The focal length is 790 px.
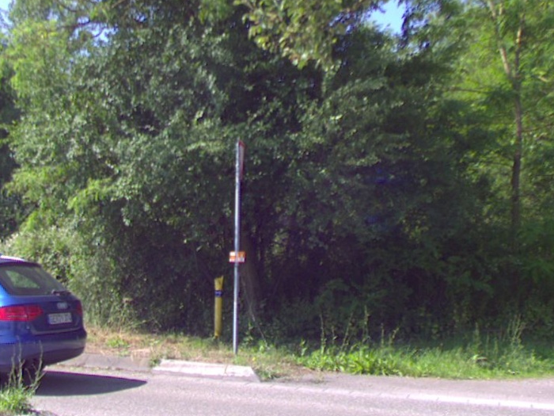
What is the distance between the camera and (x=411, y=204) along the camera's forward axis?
12.7 metres

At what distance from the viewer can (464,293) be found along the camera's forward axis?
1408 centimetres

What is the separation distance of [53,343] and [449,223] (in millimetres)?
7747

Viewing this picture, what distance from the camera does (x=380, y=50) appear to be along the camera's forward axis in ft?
39.9

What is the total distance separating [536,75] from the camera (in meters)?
15.8

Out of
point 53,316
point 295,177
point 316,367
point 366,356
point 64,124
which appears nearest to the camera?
point 53,316

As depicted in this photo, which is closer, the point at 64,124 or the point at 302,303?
the point at 64,124

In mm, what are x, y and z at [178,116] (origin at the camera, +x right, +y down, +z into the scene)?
(-1514, -1361, 12070)

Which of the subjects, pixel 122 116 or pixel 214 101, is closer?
pixel 214 101

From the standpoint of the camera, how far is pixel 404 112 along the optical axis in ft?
40.5

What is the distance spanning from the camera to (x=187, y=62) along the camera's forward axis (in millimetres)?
13405

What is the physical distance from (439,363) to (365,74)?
419cm

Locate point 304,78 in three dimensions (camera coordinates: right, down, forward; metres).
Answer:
(0.38, -1.91, 12.32)

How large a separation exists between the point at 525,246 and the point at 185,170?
20.0 ft

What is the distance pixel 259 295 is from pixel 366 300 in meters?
1.92

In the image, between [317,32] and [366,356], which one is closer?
[317,32]

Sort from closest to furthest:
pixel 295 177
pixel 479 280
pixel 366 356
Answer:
pixel 366 356 < pixel 295 177 < pixel 479 280

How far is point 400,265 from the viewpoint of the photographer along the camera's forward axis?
47.6 feet

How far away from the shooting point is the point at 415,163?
13546 mm

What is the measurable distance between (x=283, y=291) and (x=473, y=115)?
180 inches

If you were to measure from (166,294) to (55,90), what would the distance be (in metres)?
4.26

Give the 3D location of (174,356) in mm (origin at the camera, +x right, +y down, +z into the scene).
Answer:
(-1376, 1931, 10483)

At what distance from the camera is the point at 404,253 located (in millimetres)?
14357
